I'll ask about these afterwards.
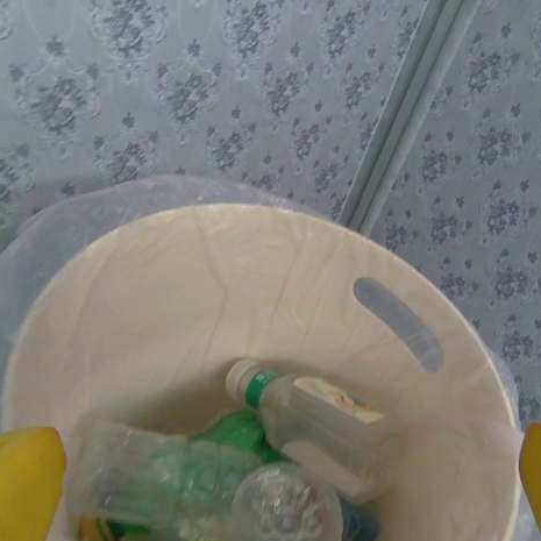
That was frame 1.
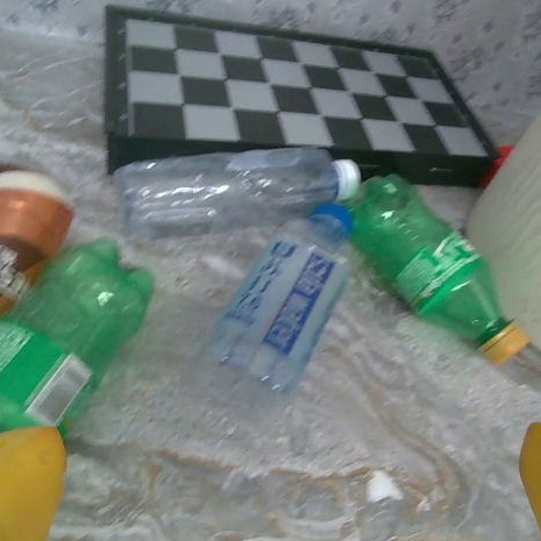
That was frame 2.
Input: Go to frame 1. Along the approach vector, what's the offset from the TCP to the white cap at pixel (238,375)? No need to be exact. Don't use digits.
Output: Twenty-six centimetres.
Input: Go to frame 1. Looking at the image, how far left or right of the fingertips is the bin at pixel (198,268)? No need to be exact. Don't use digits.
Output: Seven centimetres left.
